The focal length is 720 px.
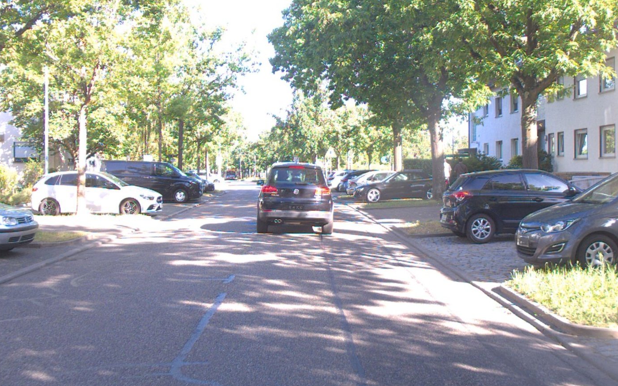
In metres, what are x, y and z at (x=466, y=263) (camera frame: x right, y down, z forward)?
(2.67, 1.13, 12.19)

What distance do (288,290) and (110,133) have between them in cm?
3521

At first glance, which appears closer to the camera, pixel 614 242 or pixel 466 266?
pixel 614 242

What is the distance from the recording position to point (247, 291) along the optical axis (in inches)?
353

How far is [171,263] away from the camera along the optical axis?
11.7 metres

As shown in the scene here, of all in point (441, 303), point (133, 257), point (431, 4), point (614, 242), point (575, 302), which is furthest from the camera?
point (431, 4)

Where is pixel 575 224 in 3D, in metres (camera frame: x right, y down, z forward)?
(3.76, 0.42, 10.07)

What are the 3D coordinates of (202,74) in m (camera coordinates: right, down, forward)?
(-5.86, -6.25, 39.45)

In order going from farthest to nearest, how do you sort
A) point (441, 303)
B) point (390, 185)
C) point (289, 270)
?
1. point (390, 185)
2. point (289, 270)
3. point (441, 303)

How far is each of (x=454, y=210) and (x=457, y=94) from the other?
577 inches

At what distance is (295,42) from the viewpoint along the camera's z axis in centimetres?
3368

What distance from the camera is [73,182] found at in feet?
85.7

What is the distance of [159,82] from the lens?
37.8 meters

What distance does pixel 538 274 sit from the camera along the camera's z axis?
933 cm

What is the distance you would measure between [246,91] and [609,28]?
3270 centimetres

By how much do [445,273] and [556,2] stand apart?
25.0 feet

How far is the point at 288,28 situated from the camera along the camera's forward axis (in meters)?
32.3

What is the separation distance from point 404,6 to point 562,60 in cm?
394

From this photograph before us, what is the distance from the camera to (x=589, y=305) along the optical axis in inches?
297

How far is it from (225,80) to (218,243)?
104ft

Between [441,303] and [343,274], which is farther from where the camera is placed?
[343,274]

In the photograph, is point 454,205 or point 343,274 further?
point 454,205

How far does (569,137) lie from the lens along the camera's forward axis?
36072mm
